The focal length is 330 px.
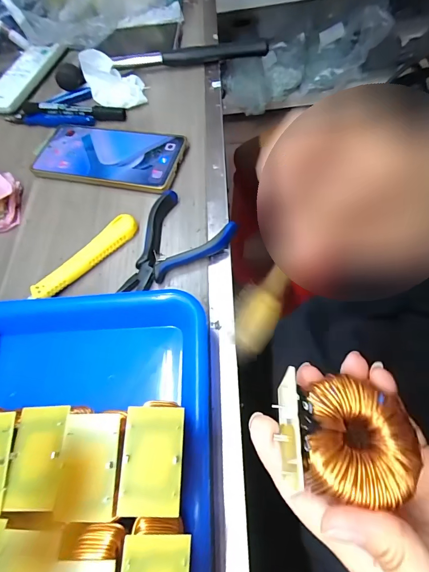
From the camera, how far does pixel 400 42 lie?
1.157 meters

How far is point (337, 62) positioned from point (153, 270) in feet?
4.305

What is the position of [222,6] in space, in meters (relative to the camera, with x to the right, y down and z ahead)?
(0.026, -0.889, 1.043)

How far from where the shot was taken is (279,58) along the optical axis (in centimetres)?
121.5

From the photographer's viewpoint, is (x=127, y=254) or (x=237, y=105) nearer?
(x=127, y=254)

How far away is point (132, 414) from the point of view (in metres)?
0.177

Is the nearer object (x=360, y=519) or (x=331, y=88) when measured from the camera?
(x=360, y=519)

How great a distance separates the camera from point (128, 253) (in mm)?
308

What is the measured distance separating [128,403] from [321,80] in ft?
4.490

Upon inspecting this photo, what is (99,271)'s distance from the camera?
299 mm

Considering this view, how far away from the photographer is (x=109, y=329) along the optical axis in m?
0.269

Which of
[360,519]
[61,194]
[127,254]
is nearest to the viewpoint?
[360,519]

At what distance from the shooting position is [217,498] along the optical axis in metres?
0.209

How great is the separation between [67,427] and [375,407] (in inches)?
6.29

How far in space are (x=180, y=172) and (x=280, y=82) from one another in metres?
1.130

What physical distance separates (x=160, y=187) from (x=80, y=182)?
92 millimetres

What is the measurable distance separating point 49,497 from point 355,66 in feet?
4.765

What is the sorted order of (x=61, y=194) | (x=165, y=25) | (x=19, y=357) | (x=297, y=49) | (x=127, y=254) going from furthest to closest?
(x=297, y=49), (x=165, y=25), (x=61, y=194), (x=127, y=254), (x=19, y=357)

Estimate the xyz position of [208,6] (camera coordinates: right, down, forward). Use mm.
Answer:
(-10, -437, 512)

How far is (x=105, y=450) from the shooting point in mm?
175

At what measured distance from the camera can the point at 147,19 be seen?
495 millimetres

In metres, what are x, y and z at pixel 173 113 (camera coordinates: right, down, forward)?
(-0.051, -0.213, 0.404)

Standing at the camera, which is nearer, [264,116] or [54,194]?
[54,194]
